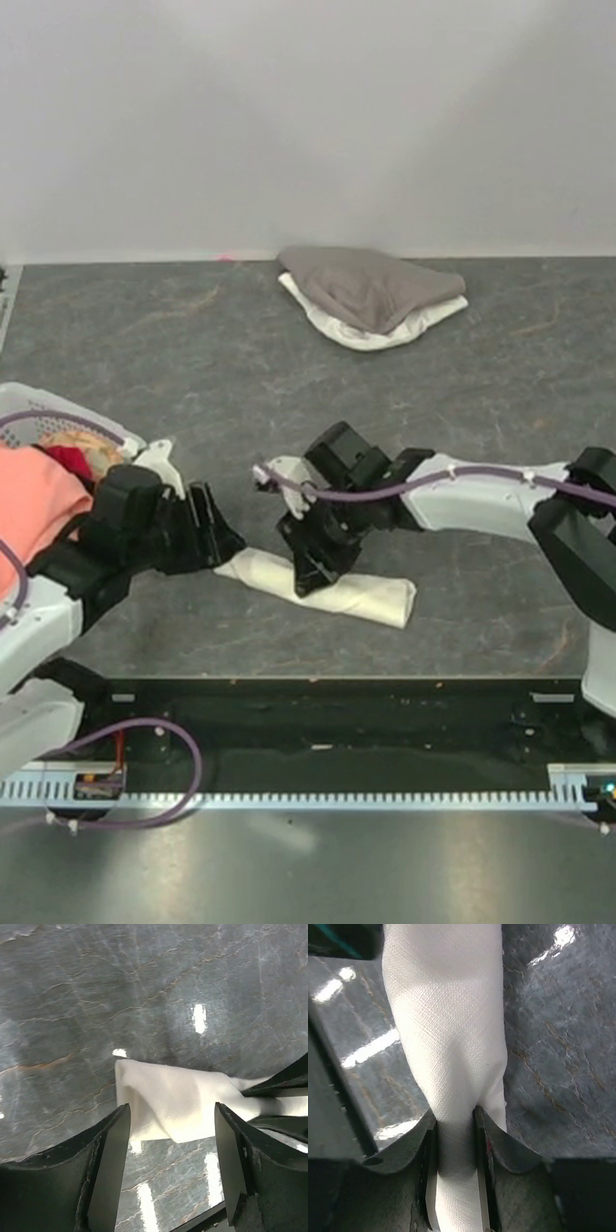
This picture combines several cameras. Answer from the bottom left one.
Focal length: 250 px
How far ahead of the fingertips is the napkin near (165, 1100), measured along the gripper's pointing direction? It's 2.0 centimetres.
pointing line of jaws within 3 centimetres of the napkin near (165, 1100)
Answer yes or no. yes
